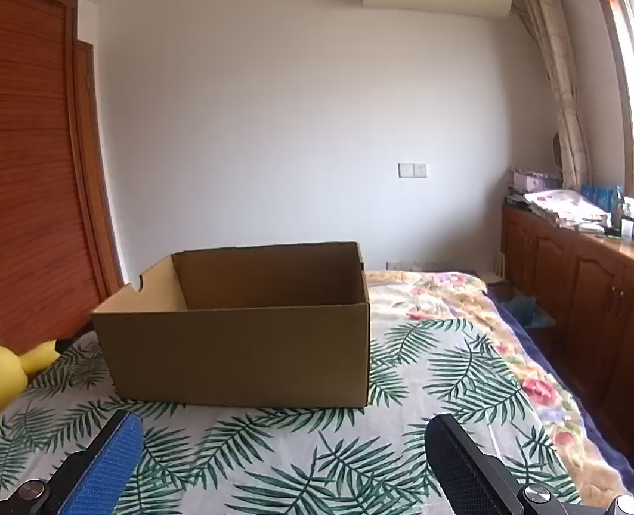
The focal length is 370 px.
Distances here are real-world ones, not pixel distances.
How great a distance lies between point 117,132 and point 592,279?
2694mm

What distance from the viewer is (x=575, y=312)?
1.323 metres

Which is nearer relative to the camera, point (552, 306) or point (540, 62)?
point (552, 306)

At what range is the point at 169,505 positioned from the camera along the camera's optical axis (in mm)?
237

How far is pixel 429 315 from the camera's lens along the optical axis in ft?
3.792

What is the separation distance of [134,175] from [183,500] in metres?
2.282

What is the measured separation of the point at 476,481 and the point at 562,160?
7.022ft

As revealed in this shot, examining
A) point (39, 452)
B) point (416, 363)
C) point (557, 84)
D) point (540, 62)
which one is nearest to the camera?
point (39, 452)

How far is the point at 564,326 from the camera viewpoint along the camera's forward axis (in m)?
1.416

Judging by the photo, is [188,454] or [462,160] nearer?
[188,454]

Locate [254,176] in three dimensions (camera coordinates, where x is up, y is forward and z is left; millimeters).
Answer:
(487, 2119, 361)

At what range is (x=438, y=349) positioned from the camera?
46.2cm

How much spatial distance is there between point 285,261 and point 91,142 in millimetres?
2074

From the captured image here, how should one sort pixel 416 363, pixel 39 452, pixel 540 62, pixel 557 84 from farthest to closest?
pixel 540 62
pixel 557 84
pixel 416 363
pixel 39 452

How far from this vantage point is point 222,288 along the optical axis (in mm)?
573

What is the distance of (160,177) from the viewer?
2.128 m

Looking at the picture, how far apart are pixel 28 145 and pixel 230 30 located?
4.787 feet

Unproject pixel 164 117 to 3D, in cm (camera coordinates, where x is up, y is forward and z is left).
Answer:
(89.7, 201.8, 90.6)

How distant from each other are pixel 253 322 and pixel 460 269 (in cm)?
212.9

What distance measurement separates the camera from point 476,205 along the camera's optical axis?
6.903ft

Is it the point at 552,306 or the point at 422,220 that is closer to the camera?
the point at 552,306

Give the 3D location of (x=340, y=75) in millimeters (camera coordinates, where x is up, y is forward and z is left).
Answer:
(1052, 1936, -153)

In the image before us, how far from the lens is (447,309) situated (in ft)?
3.878
